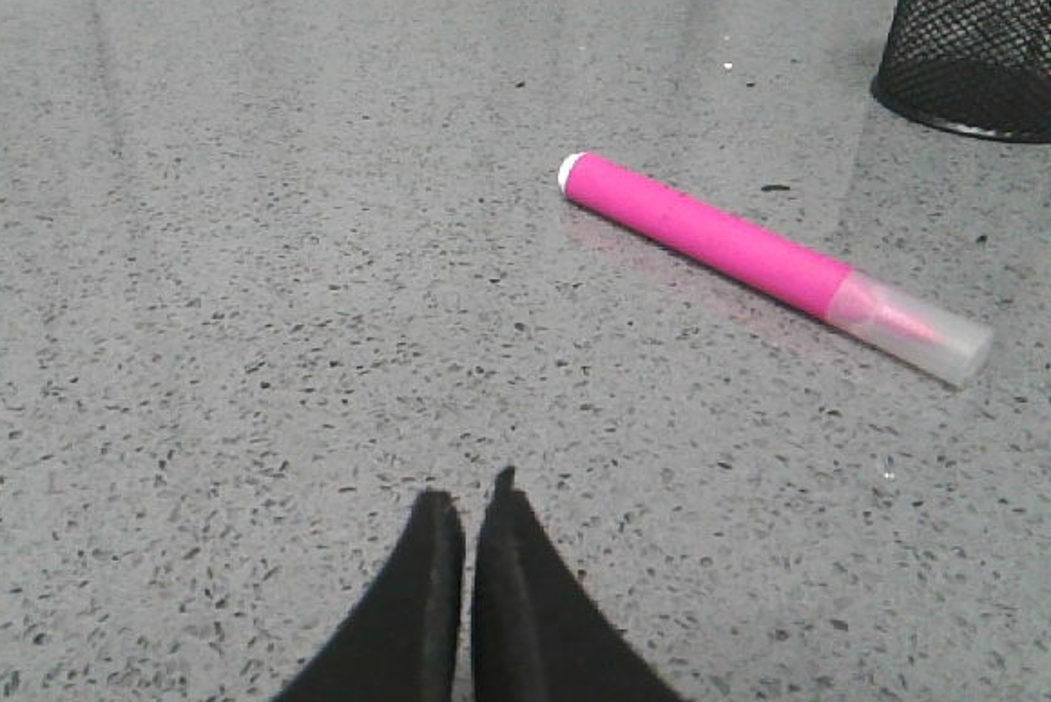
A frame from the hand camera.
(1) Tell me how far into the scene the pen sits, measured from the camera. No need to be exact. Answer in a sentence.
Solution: The pen appears at a camera distance of 22 centimetres.
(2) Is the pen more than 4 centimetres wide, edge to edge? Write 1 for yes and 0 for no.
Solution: 0
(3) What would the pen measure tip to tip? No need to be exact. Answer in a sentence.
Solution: Taking its longest dimension, the pen measures about 13 centimetres.
